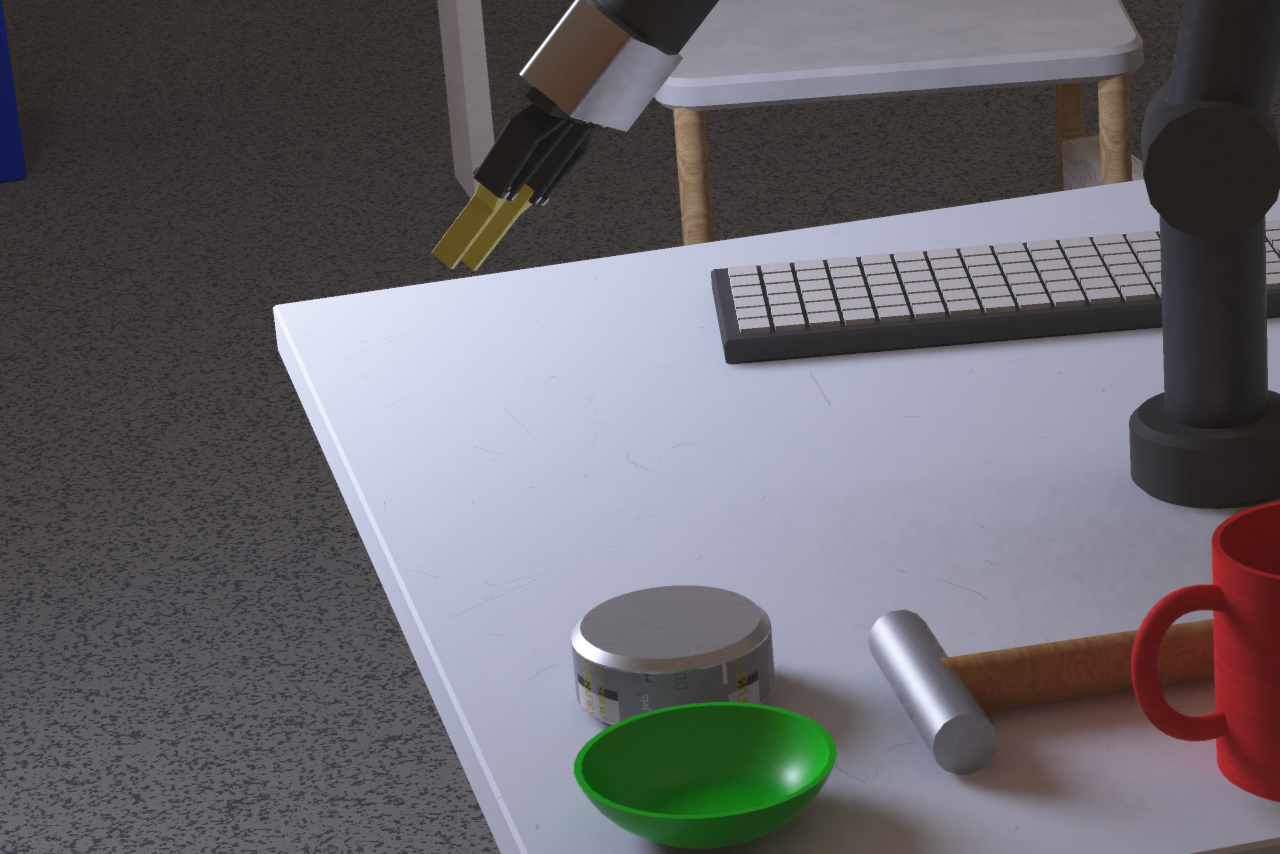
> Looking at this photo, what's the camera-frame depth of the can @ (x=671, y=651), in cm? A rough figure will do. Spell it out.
one hundred forty-seven centimetres
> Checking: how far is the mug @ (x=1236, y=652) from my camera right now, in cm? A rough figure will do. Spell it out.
one hundred thirty-seven centimetres
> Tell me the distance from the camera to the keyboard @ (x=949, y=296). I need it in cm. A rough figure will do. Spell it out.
one hundred ninety-three centimetres
